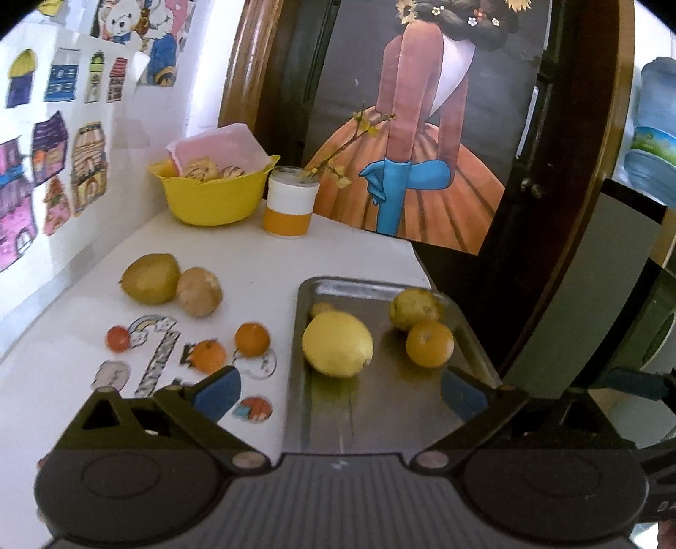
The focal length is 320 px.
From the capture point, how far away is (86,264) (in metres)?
0.304

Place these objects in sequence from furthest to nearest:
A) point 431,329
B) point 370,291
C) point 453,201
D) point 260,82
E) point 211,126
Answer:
point 453,201 → point 211,126 → point 260,82 → point 370,291 → point 431,329

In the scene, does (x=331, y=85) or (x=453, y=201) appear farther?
(x=453, y=201)

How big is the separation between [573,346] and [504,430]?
0.802m

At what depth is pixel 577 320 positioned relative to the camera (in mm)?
635

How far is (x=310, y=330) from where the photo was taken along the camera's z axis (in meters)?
0.268

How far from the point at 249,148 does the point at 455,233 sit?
670 mm

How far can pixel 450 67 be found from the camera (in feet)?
2.106

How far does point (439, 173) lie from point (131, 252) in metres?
0.776

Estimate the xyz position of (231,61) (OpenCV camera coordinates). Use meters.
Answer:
(-0.211, -0.449, 0.455)

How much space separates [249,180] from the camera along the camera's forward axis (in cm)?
43.8

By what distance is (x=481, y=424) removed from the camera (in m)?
0.074

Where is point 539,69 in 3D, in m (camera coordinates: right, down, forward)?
(0.605, -0.678, 0.619)

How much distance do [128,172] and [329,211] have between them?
0.583 metres

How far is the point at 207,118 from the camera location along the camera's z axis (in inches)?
20.50

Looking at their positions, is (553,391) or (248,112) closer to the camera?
(248,112)

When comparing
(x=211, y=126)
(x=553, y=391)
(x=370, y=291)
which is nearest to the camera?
(x=370, y=291)

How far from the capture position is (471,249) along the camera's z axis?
3.097 feet

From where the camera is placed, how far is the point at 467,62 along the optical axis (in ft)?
2.071

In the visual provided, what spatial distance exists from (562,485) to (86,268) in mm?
460

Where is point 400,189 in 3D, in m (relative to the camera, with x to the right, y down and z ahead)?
(0.168, -0.291, 0.834)

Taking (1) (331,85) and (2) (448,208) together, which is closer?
(1) (331,85)

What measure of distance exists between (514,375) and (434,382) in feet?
2.436
